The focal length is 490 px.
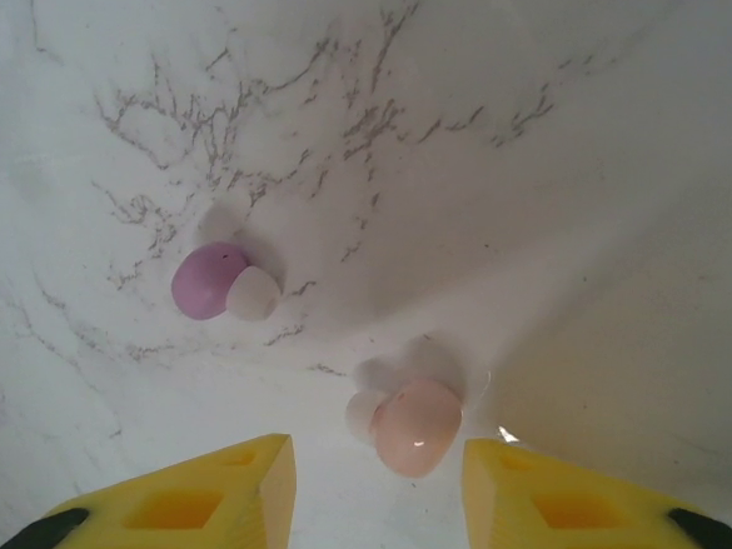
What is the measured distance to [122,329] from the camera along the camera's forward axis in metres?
0.169

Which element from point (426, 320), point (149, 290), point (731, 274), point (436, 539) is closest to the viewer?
point (731, 274)

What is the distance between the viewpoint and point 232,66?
9.6 centimetres

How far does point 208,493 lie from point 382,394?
0.047 meters

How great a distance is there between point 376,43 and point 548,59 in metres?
0.028

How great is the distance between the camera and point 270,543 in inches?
3.04

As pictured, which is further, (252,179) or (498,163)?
(252,179)

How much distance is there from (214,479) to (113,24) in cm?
10.1

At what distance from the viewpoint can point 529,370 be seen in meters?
0.087

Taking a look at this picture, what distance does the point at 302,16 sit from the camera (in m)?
0.083

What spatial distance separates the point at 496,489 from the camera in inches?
2.74

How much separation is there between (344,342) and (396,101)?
5.4 cm

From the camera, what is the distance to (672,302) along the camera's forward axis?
69 millimetres

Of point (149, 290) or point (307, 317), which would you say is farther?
point (149, 290)

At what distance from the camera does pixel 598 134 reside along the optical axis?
0.066 metres

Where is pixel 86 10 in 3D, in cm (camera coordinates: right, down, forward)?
(-6.5, -6.1, 11.3)

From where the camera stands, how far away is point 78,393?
8.64 inches

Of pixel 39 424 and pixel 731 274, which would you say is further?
pixel 39 424

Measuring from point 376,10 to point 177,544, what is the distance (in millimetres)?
79

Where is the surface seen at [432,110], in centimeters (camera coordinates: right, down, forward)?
(1.1, -2.6, 7.8)

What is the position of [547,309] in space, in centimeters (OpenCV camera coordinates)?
(3.0, 0.6, 8.1)

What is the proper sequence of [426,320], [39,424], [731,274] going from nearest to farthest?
[731,274] → [426,320] → [39,424]

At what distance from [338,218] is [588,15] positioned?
0.054 meters
